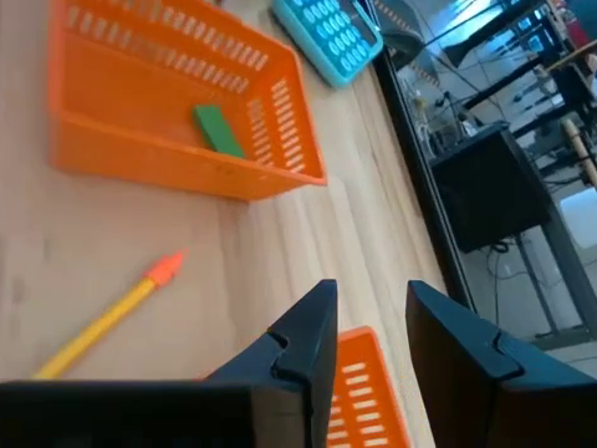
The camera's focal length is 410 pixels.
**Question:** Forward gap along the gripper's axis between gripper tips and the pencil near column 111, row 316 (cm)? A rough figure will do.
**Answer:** approx. 6cm

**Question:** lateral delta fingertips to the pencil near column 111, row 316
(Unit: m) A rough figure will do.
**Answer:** left: 0.12m

